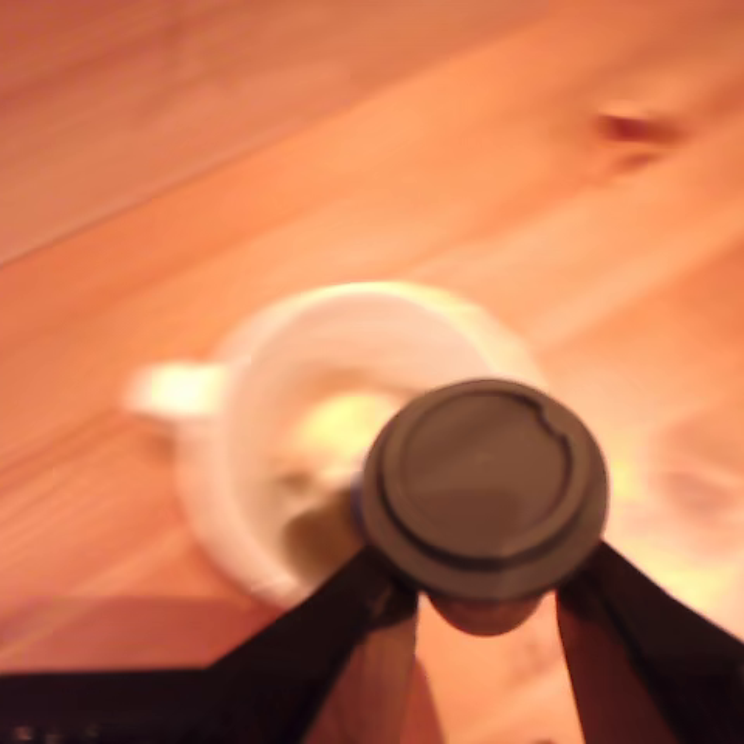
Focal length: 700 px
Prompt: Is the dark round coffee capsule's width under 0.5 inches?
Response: no

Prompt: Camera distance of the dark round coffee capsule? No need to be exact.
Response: 3 inches

